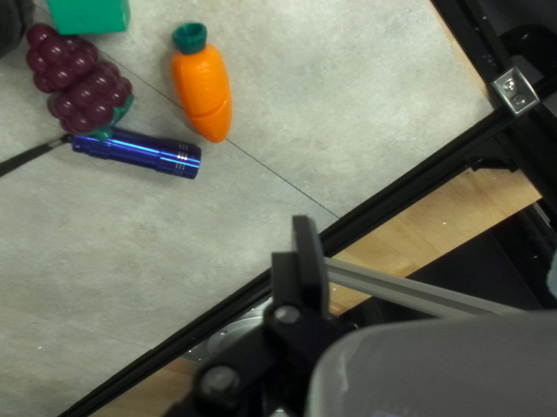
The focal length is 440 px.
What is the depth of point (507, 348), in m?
0.076
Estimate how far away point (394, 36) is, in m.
0.297
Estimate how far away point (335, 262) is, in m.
0.411
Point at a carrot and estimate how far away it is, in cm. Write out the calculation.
Pixel: (200, 77)
Edges: (185, 24), (219, 141)
Apparent size = sqrt((219 - 185)^2 + (141 - 24)^2) = 122 px
True size: about 7.8 cm
Distance from the camera = focal length * true size / apparent size = 440 * 7.8 / 122 = 28.1 cm
